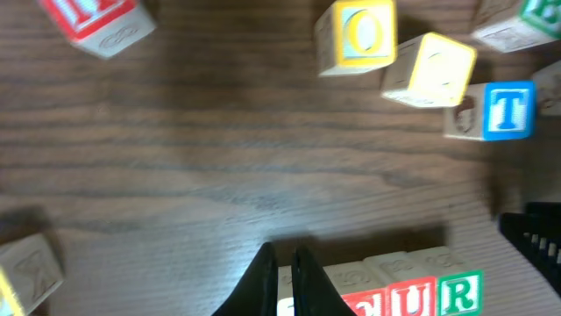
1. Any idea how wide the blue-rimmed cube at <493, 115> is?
3.0 cm
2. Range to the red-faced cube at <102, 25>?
11.3 cm
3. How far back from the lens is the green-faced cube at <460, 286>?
16.1 cm
